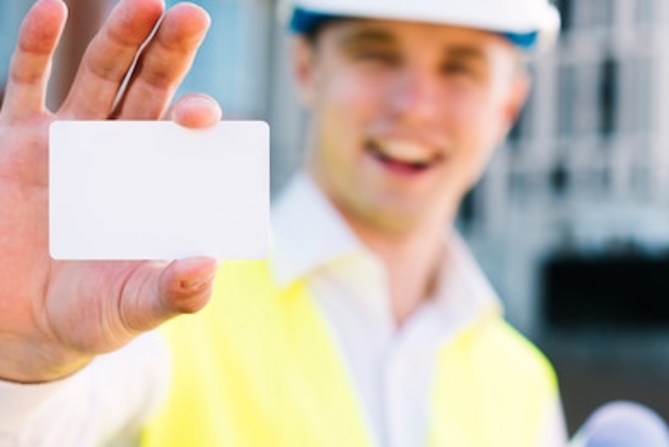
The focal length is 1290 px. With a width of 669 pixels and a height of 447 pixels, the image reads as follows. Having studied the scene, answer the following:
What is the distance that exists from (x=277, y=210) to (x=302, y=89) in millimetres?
259

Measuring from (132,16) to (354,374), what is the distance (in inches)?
32.7

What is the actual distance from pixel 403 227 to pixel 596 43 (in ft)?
130

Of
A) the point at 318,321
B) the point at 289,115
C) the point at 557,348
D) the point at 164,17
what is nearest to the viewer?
the point at 164,17

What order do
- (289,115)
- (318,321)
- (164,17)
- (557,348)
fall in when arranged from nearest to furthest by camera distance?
(164,17) < (318,321) < (557,348) < (289,115)

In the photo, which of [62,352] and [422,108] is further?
[422,108]

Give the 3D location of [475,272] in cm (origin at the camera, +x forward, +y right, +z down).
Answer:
(230, 25, 9)

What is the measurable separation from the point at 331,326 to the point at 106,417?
19.0 inches

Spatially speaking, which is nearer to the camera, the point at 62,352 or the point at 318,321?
the point at 62,352

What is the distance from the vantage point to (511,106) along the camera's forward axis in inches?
94.6

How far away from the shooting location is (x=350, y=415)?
189cm

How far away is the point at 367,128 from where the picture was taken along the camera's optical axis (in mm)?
2076

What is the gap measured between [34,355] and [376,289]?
2.49 ft

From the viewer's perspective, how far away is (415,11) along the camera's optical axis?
203 centimetres

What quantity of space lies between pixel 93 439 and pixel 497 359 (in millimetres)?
855

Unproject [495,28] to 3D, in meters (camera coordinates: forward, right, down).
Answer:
(2.09, 0.26, -0.32)

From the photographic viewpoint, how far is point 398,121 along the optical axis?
6.76ft

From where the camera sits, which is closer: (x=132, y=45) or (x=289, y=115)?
(x=132, y=45)

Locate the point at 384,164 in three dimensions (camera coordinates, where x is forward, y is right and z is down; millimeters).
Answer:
(2087, 82, -96)

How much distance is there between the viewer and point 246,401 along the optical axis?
1.83 metres

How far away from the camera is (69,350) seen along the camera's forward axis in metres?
1.43

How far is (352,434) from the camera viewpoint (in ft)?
6.13

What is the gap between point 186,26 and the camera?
1.33 metres
